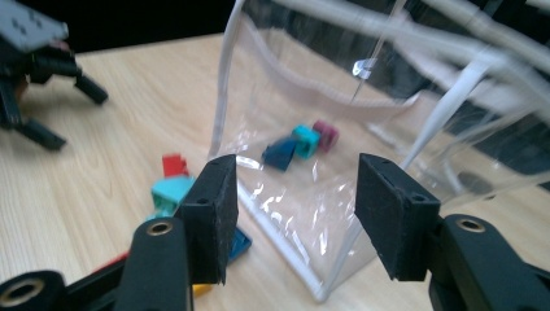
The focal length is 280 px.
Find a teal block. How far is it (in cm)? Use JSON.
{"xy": [308, 136], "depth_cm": 35.7}
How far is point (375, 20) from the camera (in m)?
0.195
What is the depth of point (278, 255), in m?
0.266
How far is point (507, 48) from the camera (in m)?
0.257
